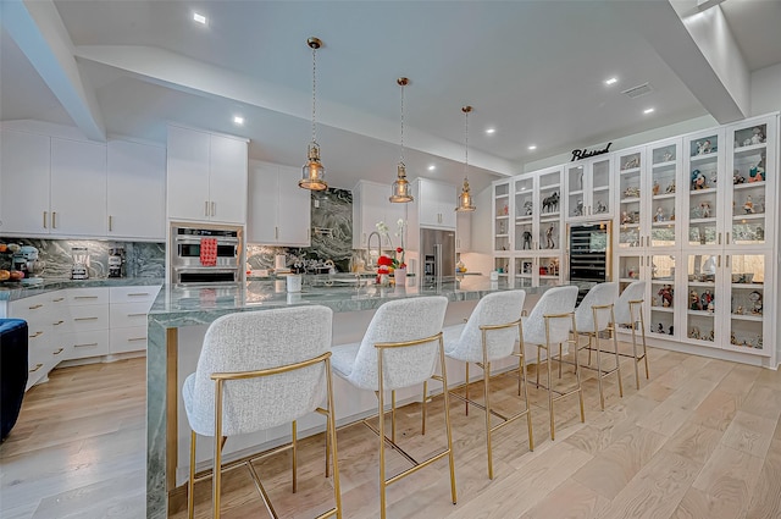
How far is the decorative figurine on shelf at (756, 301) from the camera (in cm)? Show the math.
Endpoints: (755, 290), (755, 314)
Actual size ≈ 25.7 cm
Size in the image = 314 - 290 = 24 px
Focal length ≈ 320 px
Depth = focal length · actual size / size in the image = 320 · 25.7 / 24 = 342.7 cm
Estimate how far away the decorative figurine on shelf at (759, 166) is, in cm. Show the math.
Endpoints: (761, 152), (761, 181)
Actual size ≈ 30.5 cm
Size in the image = 181 - 152 = 29 px
Depth = focal length · actual size / size in the image = 320 · 30.5 / 29 = 336.6 cm
